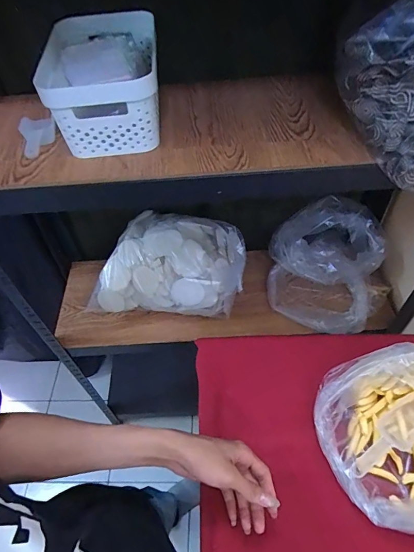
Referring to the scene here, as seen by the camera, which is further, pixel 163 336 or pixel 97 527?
pixel 163 336

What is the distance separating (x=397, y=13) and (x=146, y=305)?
73.0 cm

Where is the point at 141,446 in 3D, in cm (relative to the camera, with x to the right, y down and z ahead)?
(-8.1, 21.1, 45.8)

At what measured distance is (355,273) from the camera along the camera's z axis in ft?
3.010

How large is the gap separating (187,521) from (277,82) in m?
1.346

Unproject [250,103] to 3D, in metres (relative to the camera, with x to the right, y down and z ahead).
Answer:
(0.079, -0.317, 0.681)

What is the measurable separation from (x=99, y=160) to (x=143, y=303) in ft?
1.365

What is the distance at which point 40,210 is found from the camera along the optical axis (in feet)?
2.010

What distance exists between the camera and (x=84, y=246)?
44.85 inches

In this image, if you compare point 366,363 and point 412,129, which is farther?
point 366,363

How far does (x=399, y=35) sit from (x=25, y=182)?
57.7 cm

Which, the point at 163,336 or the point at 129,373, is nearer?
the point at 163,336

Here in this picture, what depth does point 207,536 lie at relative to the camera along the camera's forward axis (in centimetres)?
50.9

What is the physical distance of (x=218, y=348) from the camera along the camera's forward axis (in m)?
0.727

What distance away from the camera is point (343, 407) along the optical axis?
0.576m

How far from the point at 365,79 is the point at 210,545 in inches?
26.54

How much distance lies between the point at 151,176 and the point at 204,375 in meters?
0.381

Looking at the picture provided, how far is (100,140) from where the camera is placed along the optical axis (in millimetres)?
589

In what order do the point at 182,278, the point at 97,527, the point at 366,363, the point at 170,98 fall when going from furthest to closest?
the point at 182,278, the point at 170,98, the point at 366,363, the point at 97,527

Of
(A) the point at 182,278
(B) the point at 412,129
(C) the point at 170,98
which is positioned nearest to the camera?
(B) the point at 412,129

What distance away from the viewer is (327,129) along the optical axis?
614 mm

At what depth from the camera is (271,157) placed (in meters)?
0.572

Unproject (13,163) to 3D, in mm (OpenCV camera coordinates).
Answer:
(-316, -185, 604)
